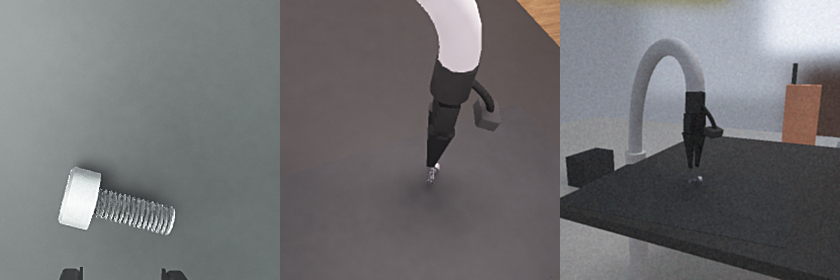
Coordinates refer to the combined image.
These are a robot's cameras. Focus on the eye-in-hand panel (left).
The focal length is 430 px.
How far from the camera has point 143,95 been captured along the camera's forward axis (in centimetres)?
17.2

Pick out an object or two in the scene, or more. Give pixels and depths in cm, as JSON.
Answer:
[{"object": "bolt", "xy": [109, 205], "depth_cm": 16.4}]

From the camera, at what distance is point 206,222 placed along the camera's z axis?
0.612 feet

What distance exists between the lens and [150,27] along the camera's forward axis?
6.56 inches

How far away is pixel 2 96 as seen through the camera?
0.166 meters

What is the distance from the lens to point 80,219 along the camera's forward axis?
0.158 metres

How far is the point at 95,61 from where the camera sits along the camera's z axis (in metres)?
0.167

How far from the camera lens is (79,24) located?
6.44 inches
